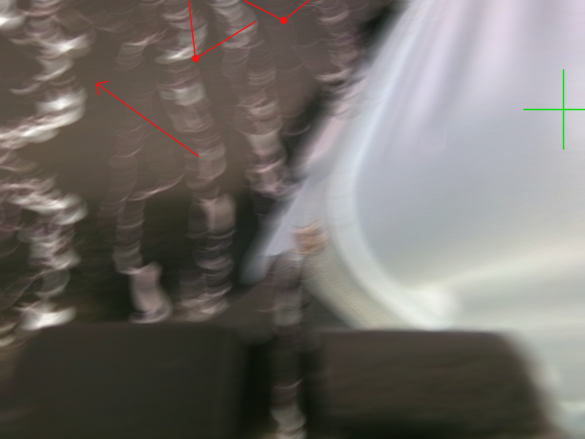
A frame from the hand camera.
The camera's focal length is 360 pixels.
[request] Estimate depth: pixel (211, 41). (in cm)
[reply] 31.3 cm
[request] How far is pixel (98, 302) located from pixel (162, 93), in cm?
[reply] 16.2 cm
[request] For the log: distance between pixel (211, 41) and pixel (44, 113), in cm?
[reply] 15.1 cm
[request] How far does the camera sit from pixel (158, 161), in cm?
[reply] 25.9 cm
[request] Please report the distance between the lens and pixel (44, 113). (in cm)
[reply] 23.1 cm
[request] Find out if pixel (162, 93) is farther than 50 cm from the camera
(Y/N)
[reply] N
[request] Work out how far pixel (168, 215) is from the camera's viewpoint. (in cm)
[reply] 25.1 cm
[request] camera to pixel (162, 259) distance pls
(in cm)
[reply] 24.0 cm
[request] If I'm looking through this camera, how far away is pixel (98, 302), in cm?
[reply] 21.5 cm
